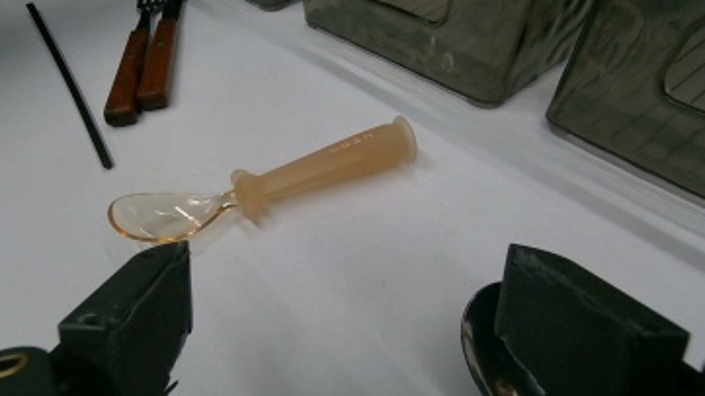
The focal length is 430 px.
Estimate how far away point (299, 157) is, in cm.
20.0
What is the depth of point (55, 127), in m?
0.238
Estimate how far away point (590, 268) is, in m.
0.148
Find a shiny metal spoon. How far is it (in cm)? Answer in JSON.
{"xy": [504, 383], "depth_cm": 11.1}
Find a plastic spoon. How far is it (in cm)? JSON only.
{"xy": [163, 217], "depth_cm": 18.3}
